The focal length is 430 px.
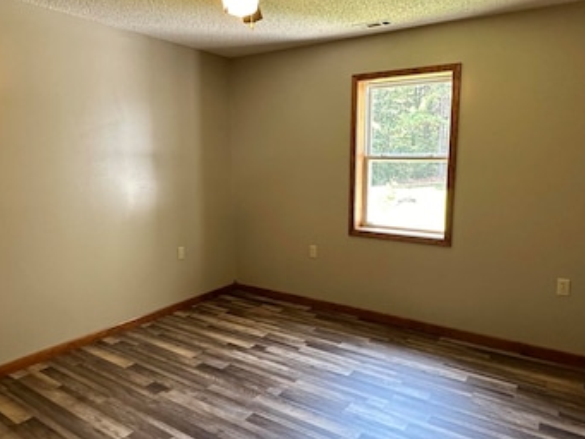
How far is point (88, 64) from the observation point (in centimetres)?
307

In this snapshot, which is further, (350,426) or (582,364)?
(582,364)

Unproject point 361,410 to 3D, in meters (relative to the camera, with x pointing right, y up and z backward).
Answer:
(0.38, -1.07, -2.39)

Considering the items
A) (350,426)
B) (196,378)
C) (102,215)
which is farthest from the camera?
(102,215)

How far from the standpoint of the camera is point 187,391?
2.57 m

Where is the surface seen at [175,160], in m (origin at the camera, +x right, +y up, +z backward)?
(-1.06, 0.53, -3.84)

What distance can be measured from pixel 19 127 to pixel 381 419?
2.84 m

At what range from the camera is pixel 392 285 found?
360cm

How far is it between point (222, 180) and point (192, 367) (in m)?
2.02

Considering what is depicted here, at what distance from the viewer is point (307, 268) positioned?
13.3ft

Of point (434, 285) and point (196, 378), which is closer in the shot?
point (196, 378)

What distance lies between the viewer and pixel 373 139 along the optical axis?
3677 millimetres

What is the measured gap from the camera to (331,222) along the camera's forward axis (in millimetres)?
3844

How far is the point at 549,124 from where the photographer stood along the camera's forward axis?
2.86 m

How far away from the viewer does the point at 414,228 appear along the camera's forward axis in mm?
3575

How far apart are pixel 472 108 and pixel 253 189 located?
2136mm

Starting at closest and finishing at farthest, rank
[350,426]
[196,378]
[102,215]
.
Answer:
[350,426]
[196,378]
[102,215]

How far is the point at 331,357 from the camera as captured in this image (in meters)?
3.03

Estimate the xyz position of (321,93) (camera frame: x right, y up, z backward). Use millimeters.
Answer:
(250, 1106, -3756)

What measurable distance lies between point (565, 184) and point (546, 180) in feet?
0.36

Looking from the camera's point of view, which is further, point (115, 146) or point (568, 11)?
point (115, 146)

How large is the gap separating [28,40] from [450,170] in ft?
9.97

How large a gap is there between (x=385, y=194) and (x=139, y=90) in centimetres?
222
